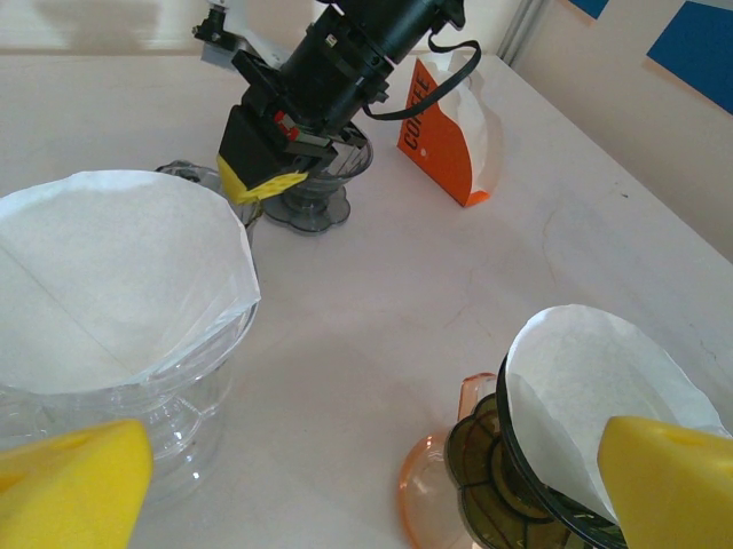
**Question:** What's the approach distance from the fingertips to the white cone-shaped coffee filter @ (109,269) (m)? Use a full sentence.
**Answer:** The forward offset of the white cone-shaped coffee filter @ (109,269) from the gripper's fingertips along the gripper's axis is 0.113 meters.

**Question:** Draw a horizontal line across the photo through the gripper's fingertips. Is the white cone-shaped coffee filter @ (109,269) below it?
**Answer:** No.

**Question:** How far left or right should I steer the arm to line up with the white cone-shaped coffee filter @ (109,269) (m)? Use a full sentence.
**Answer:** The horizontal offset in the image from the tool tip to the white cone-shaped coffee filter @ (109,269) is 0.119 meters left.

